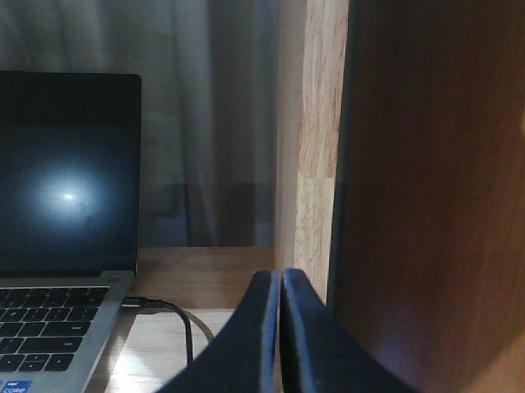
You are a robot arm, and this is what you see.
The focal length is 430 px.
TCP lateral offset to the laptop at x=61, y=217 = Left: 23.2 centimeters.
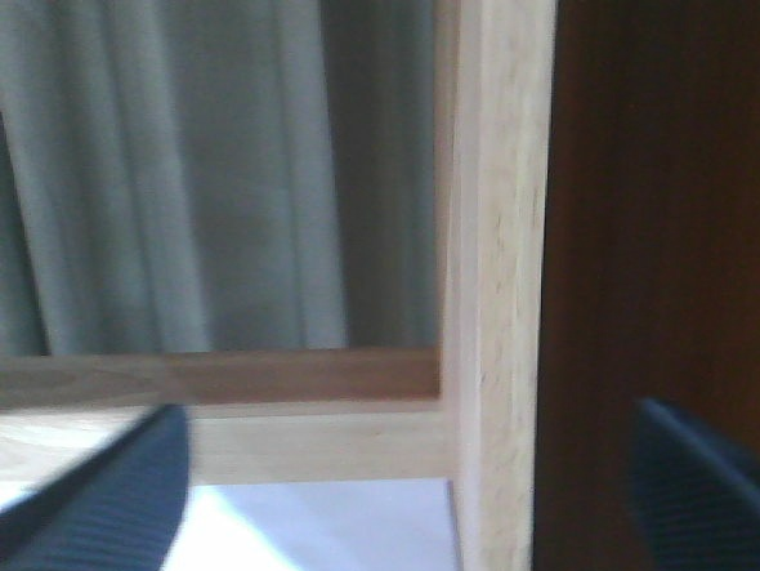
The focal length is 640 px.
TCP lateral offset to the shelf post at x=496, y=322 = Right: 2.1 centimeters.
